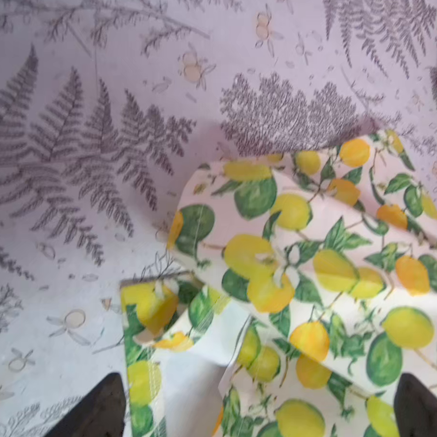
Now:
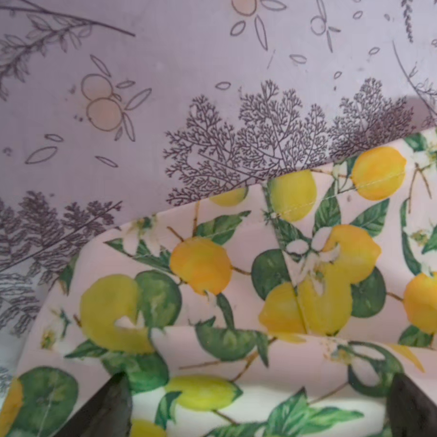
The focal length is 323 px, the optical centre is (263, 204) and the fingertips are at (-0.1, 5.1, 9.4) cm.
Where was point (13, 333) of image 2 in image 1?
[133, 185]
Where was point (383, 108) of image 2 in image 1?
[338, 100]
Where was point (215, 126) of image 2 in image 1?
[247, 91]
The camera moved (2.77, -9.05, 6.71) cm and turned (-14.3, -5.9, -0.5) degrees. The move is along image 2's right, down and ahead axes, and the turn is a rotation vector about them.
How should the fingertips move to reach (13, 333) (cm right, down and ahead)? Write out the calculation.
Same point in image 1: (133, 185)
Lens distortion: small
Corrected for the turn = (133, 185) rotated by (14.3, 5.9, 0.5) degrees = (166, 102)
Disparity in y = 102 - 333 = -231 px
Pixels from centre = 102 - 204 = -102 px
Depth = (focal length * move down - pixels from centre * move ahead) / disparity = (323 * (-9.05) - (-102) * 6.71) / (-231) = (-2923.15 - (-684.42)) / (-231) = -2238.73 / (-231) = 9.7 cm
Right of the camera: about -7.5 cm
Down from the camera: about 3.6 cm
From the fingertips = (right, down, depth) - fingertips = (-7.5, 3.6, 9.7) - (-0.1, 5.1, 9.4) = (-7.4, -1.5, 0.3) cm
Between the fingers? no
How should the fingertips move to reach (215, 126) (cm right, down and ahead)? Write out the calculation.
Same point in image 1: (247, 91)
Lens distortion: small
Corrected for the turn = (247, 91) rotated by (14.3, 5.9, 0.5) degrees = (282, -11)
Disparity in y = -11 - 126 = -137 px
Pixels from centre = -11 - 204 = -215 px
Depth = (focal length * move down - pixels from centre * move ahead) / disparity = (323 * (-9.05) - (-215) * 6.71) / (-137) = (-2923.15 - (-1442.65)) / (-137) = -1480.5 / (-137) = 10.8 cm
Right of the camera: about -1.6 cm
Down from the camera: about -2.4 cm
From the fingertips = (right, down, depth) - fingertips = (-1.6, -2.4, 10.8) - (-0.1, 5.1, 9.4) = (-1.5, -7.5, 1.4) cm
Between the fingers? no
